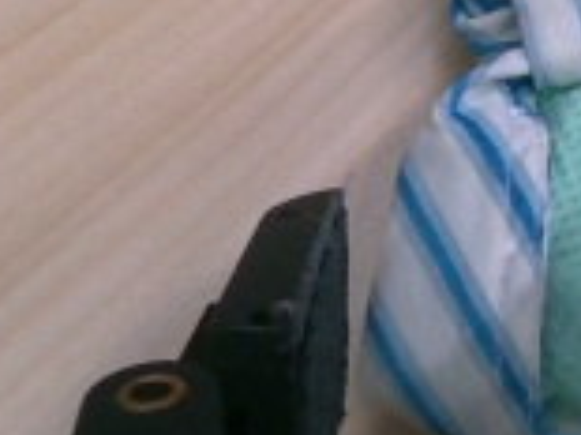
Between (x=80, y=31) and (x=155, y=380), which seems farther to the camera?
(x=80, y=31)

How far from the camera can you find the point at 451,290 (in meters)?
0.109

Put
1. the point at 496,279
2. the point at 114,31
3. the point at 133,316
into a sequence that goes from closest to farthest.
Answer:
the point at 496,279
the point at 133,316
the point at 114,31

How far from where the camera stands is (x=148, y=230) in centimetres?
14.8

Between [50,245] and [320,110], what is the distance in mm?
53

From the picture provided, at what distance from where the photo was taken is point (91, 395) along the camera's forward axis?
7.2 cm

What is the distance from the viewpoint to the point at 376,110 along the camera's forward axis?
154 mm

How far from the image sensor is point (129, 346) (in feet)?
0.458

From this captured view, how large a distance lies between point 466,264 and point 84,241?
0.071 m

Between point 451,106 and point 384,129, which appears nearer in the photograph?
point 451,106

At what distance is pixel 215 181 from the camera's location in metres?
0.150

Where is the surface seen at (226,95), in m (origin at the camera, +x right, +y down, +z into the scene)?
(-0.011, -0.023, 0.157)

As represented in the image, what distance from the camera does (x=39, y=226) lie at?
0.150 m

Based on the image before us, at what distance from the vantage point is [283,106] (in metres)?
0.155

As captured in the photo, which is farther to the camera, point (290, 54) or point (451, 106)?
point (290, 54)

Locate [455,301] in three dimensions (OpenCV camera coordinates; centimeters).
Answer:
(2.3, 1.2, 11.0)

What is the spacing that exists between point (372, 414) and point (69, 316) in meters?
0.053

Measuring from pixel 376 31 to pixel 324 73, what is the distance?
1.4 cm

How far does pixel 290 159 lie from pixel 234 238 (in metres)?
0.018

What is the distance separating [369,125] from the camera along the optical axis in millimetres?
153

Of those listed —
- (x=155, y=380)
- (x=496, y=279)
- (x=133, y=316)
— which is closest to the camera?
(x=155, y=380)

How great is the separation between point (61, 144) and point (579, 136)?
92mm

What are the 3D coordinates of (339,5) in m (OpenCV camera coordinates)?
(0.010, -0.043, 0.164)
